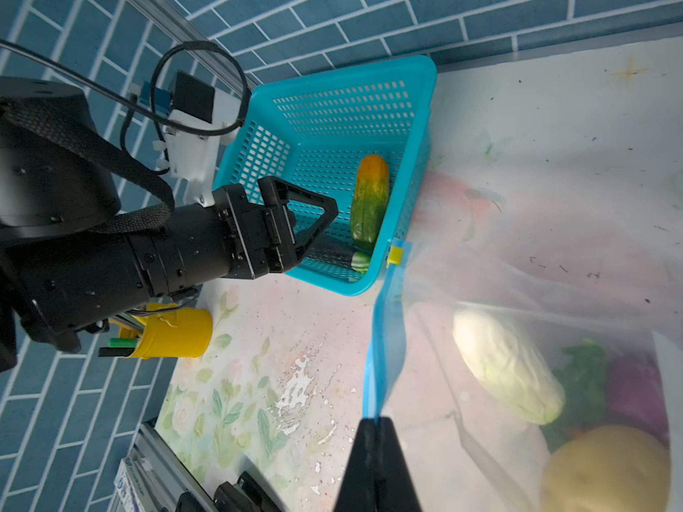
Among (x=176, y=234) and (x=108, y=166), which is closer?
(x=108, y=166)

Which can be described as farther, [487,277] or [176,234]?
[487,277]

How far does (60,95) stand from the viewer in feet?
0.445

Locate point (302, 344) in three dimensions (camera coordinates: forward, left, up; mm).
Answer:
(458, 59, -131)

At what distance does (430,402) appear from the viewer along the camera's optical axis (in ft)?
1.063

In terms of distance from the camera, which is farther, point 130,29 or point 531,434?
point 130,29

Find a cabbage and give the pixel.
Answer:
[505, 368]

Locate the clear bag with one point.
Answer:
(577,274)

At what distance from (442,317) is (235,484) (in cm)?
38.8

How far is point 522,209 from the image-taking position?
317 mm

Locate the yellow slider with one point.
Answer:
(395,256)

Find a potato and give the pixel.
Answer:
(608, 469)

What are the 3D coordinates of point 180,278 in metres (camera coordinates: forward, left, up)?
(0.194, 0.100, -0.014)

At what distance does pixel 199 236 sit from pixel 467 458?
0.323m

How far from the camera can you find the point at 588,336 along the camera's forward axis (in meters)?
0.253

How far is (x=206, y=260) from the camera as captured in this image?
204mm

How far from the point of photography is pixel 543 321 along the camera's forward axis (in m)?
0.277

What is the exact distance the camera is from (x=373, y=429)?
3.31 inches

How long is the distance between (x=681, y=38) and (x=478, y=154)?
8.47 inches

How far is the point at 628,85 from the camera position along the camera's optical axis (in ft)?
0.941

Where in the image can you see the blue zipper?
[383, 337]

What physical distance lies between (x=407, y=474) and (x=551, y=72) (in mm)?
449
